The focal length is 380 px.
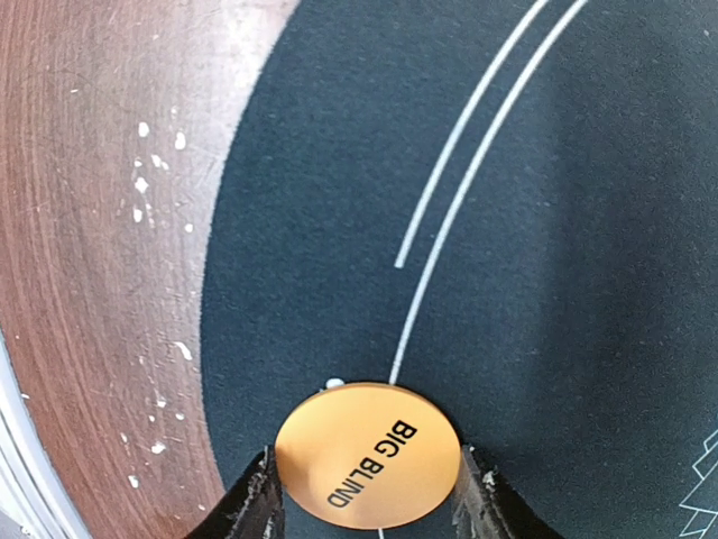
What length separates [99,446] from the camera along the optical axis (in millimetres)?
117

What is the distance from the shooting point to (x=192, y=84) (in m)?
0.081

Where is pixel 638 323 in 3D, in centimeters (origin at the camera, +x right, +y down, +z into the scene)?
(6.8, 1.4, 7.7)

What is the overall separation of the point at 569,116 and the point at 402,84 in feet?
0.122

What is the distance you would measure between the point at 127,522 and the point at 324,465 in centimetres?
13.3

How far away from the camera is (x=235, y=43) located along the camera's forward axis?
0.254 ft

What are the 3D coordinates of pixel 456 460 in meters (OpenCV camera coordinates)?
(0.023, 0.049, 0.086)

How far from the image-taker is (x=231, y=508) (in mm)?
62

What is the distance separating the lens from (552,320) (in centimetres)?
8.0

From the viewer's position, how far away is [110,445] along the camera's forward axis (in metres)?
0.115

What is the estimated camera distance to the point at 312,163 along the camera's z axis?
8.0cm

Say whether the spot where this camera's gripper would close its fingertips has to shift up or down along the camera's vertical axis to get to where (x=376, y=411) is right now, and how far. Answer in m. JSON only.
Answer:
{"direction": "up", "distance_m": 0.020}

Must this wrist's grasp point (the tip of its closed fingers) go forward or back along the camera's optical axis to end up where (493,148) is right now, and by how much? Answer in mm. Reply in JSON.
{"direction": "back", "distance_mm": 18}

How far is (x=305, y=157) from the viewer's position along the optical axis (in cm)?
8.0

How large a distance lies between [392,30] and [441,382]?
0.266 ft

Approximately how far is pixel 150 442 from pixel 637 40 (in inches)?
7.38

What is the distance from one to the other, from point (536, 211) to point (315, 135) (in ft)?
0.166

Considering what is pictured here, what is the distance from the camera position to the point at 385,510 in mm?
90

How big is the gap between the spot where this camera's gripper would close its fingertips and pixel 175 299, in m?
0.070

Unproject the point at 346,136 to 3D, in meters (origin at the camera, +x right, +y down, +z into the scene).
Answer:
(-0.004, -0.028, 0.078)

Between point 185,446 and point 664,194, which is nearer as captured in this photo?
point 664,194

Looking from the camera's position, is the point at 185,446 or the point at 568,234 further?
the point at 185,446

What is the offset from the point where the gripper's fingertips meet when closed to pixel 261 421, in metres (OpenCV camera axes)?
(-0.030, -0.012, 0.006)

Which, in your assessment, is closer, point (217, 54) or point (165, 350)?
point (217, 54)

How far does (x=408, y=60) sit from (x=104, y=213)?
0.092m
